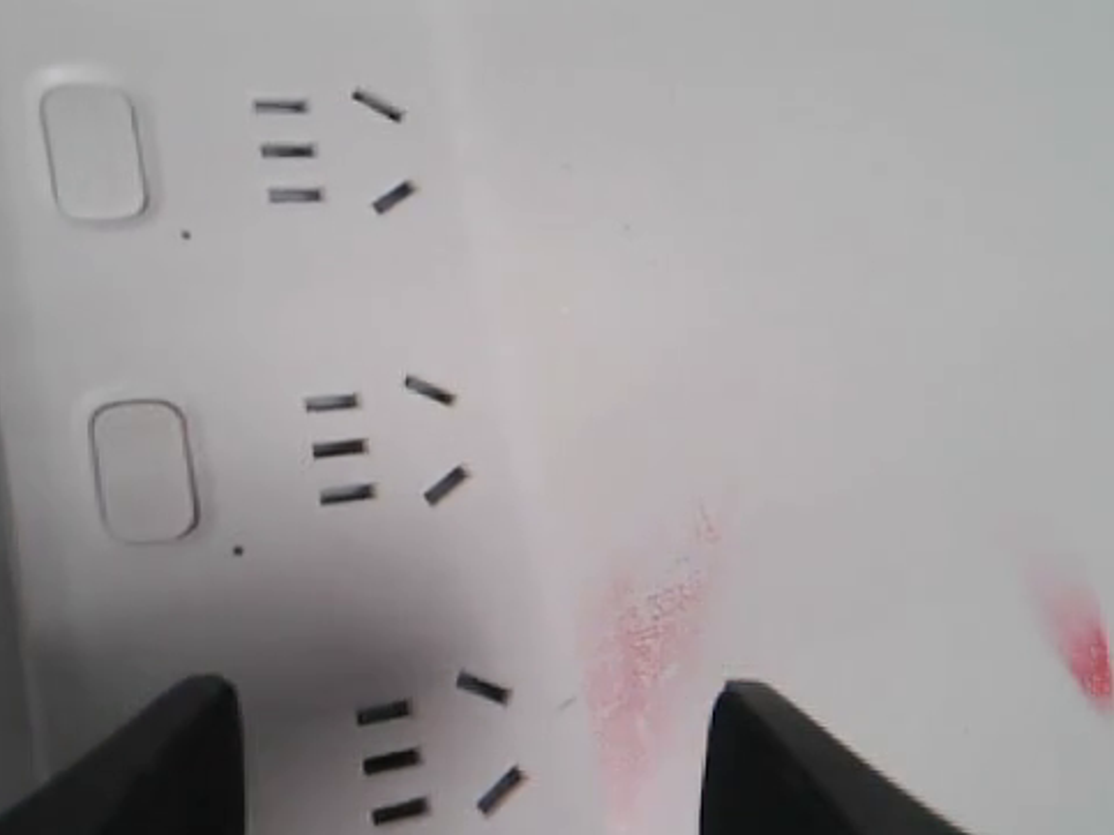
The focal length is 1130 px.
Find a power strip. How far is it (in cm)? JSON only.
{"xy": [300, 575], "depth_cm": 14.9}
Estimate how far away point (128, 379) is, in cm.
14.5
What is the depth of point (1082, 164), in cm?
25.6
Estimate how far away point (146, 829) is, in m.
0.088
